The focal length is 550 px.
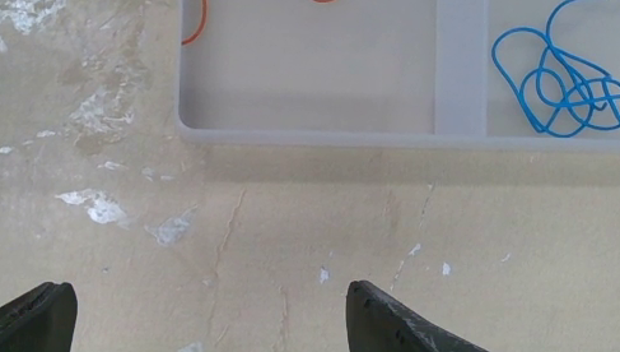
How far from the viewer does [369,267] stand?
1.022ft

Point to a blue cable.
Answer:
[568, 92]

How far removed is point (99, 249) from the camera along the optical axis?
27.7 cm

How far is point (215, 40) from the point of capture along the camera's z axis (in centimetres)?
29.2

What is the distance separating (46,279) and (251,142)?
0.131m

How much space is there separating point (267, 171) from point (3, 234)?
5.66 inches

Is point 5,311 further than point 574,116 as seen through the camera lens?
No

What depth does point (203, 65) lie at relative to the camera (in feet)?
0.953

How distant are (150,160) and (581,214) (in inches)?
9.90

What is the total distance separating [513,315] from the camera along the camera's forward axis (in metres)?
0.331

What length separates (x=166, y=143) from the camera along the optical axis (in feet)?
0.940

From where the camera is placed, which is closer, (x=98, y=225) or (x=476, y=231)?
(x=98, y=225)

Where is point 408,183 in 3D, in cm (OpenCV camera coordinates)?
(5.4, 0.4, 31.8)

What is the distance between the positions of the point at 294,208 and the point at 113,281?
10.5cm

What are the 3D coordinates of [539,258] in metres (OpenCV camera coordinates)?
(0.132, 0.048, 0.336)

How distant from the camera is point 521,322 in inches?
13.08

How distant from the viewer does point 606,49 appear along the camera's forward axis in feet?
1.140

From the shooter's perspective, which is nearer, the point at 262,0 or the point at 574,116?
the point at 262,0
